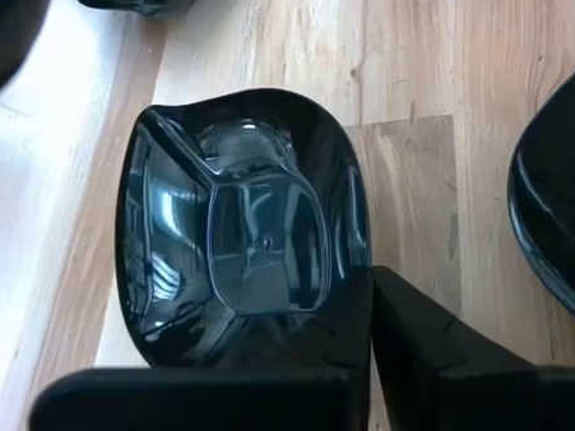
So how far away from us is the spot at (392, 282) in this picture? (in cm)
9.0 cm
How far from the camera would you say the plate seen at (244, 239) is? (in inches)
5.1 in
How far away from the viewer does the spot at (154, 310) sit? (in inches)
5.2 in
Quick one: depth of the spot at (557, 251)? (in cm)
8.7 cm
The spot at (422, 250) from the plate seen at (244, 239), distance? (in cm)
5.5 cm
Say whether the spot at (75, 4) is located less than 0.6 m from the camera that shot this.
yes
